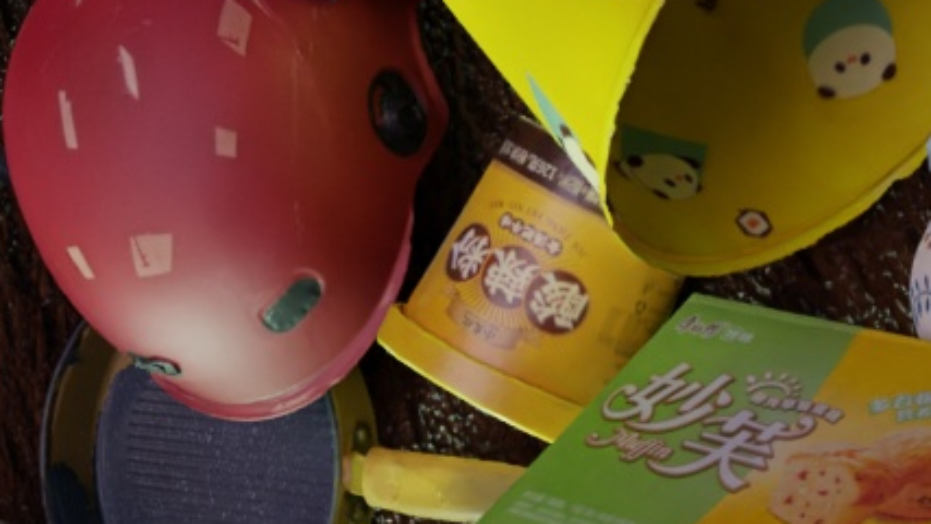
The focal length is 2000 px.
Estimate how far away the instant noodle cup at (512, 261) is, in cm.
85.6
